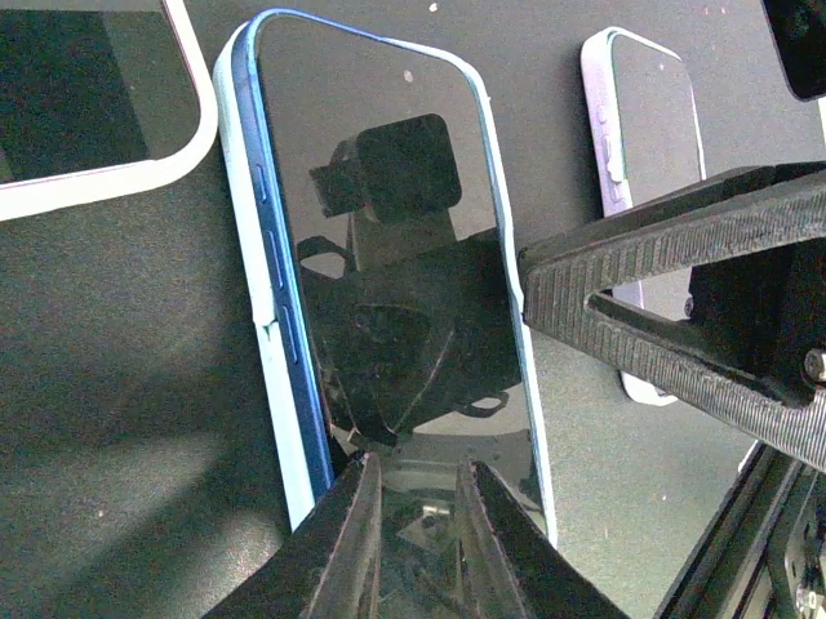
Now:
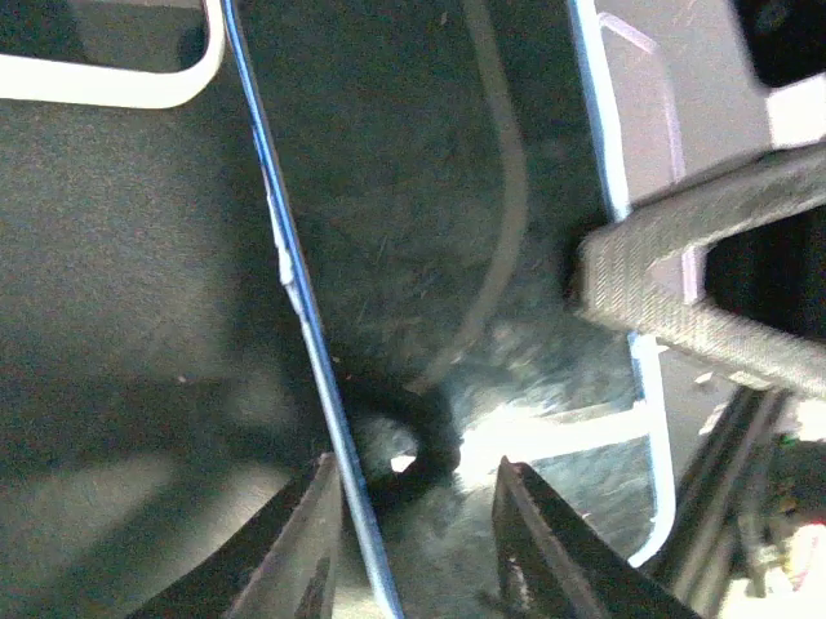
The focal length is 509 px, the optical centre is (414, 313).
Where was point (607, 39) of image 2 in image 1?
[615, 51]
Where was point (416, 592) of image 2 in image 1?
out of view
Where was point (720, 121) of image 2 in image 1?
[756, 119]
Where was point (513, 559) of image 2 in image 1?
on the gripper
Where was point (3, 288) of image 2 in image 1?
out of view
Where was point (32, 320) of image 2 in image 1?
out of view
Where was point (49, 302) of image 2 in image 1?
out of view
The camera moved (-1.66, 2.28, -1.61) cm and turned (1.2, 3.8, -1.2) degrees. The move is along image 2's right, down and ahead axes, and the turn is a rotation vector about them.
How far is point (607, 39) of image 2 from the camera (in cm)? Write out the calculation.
Same point in image 1: (615, 51)
Lens distortion: small
Without the rotation = (615, 51) rotated by (-1.2, -3.8, 1.2) degrees = (580, 74)
Disparity in y = 74 − 39 = 35 px
Pixels from centre = 74 − 313 = -239 px
Depth = (focal length × move down − pixels from centre × move ahead) / disparity = (509 × 2.28 − (-239) × (-1.61)) / 35 = (1160.52 − 384.79) / 35 = 775.73 / 35 = 22.2 cm
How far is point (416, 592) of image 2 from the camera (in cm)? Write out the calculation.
Same point in image 1: out of view, so can't triangulate
Depth ≈ 12.6 cm
